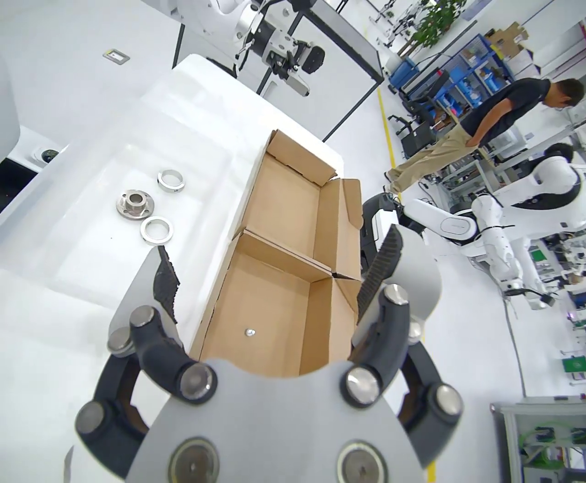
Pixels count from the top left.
Which of point (53,64) and point (397,120) is at the greater distance from the camera? Answer: point (397,120)
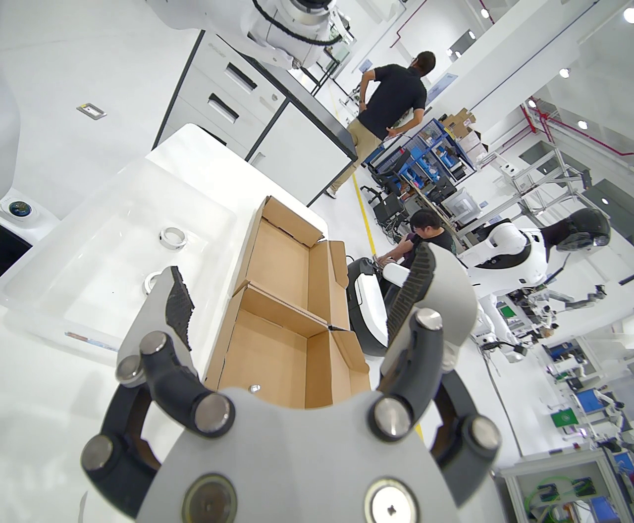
Which of point (532,35) and point (428,299) is at the greater distance from the camera? Answer: point (532,35)
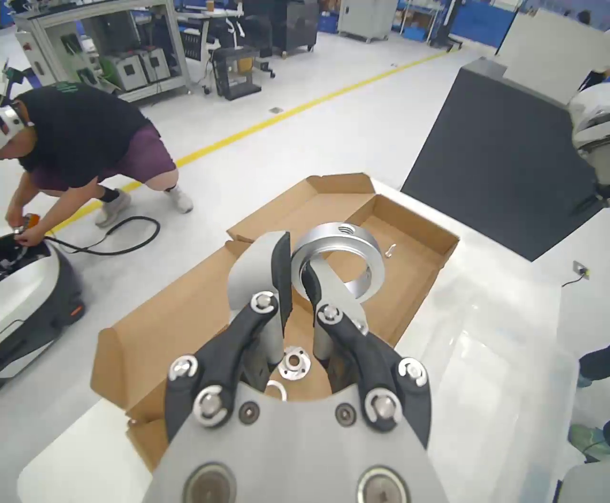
Which of point (65,180) and point (505,246) is at the greater distance from the camera? Answer: point (505,246)
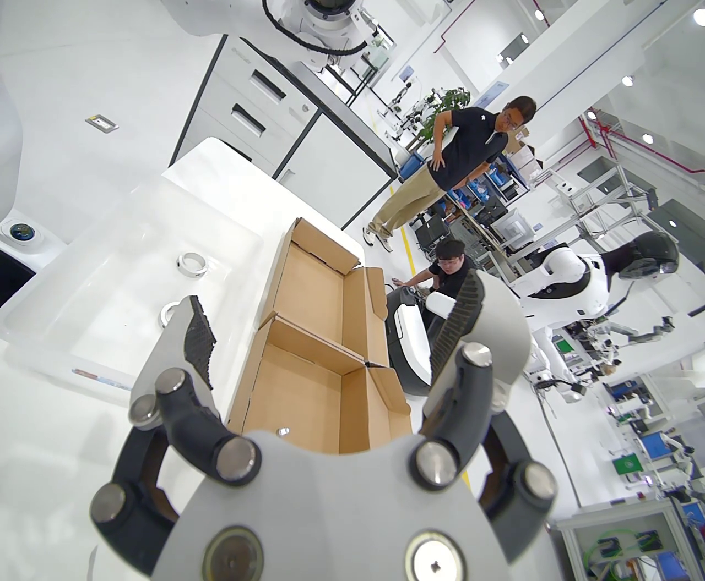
Which of point (410,63) and point (125,275) is at the greater distance from the camera? Answer: point (410,63)
